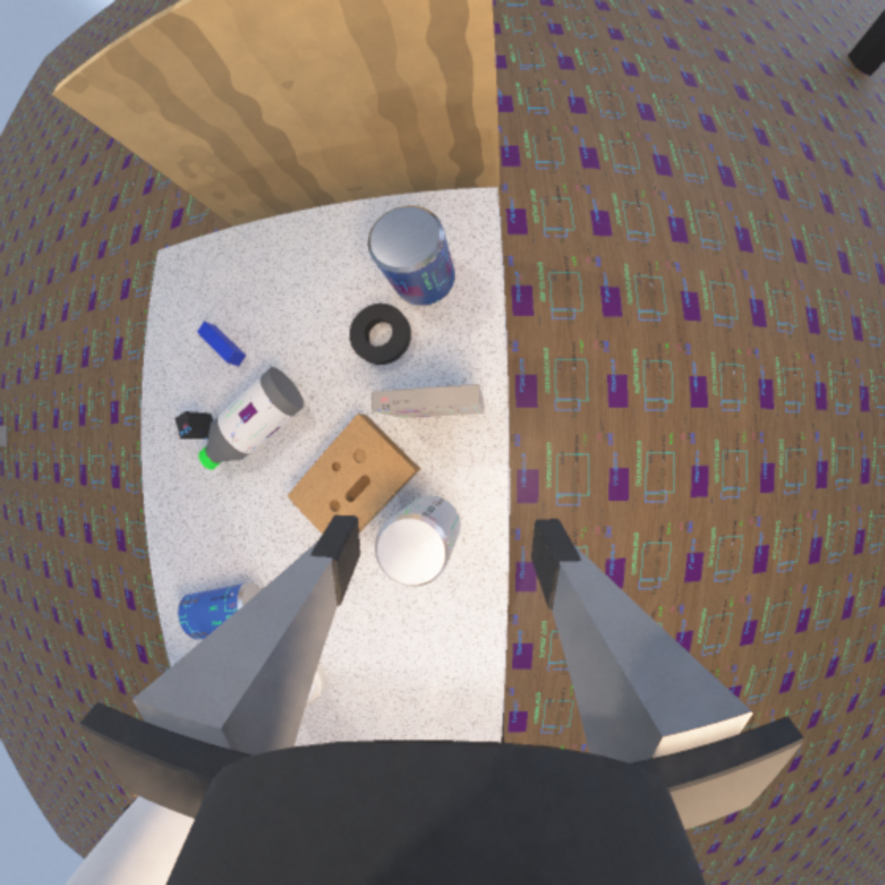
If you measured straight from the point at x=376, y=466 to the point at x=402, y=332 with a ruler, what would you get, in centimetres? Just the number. 15.0
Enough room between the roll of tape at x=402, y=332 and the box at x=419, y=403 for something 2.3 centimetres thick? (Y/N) Y
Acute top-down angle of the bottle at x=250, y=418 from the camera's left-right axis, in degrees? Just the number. 36
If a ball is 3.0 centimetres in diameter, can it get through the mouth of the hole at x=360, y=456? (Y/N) N
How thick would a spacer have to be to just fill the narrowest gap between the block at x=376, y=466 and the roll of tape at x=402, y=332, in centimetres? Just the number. 5.9
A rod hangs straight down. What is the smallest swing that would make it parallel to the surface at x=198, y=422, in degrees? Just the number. 0
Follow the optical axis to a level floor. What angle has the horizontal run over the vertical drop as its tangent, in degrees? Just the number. 7
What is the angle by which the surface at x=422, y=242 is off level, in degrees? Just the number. 0
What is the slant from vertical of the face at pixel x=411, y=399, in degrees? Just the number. 89
